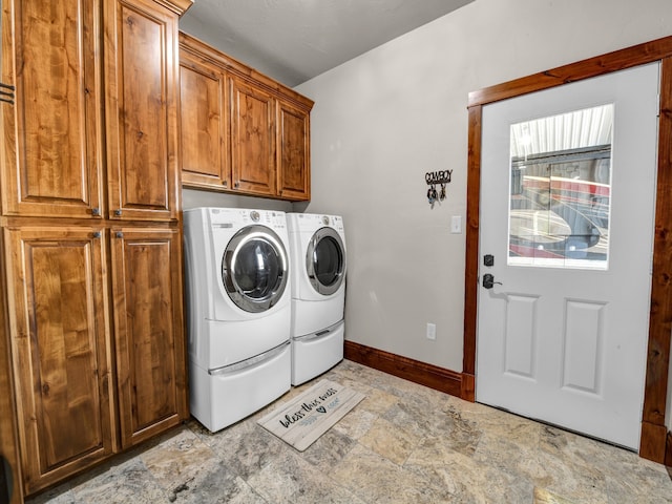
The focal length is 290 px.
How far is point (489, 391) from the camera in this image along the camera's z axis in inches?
76.3

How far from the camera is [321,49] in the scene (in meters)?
2.37

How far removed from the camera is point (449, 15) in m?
1.97

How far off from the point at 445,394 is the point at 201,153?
2461mm

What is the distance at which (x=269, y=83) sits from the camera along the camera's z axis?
2.42 metres

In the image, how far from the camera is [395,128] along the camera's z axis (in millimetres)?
2287

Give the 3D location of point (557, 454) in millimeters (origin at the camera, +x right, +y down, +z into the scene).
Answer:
(1157, 1058, 1509)

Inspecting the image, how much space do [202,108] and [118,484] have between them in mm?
2206

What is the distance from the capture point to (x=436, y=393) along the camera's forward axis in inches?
83.0

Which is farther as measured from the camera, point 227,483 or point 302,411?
point 302,411

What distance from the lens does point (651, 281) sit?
57.5 inches

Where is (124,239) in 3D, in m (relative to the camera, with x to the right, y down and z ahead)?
(-1.06, -0.06, 1.45)

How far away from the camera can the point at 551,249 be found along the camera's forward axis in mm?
1723

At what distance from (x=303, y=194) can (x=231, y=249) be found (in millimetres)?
1333

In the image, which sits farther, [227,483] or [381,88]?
[381,88]

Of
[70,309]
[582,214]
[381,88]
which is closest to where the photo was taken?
[70,309]

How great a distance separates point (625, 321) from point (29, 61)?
3.01 meters

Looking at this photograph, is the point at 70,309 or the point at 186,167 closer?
the point at 70,309

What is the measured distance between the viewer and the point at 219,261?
1.62 meters

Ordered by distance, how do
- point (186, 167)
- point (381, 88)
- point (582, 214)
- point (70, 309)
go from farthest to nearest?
point (381, 88) → point (186, 167) → point (582, 214) → point (70, 309)

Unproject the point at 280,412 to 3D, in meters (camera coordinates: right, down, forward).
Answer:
(-0.36, 1.05, 1.89)

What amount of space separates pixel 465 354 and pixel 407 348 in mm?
443

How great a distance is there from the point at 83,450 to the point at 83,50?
1.83 meters
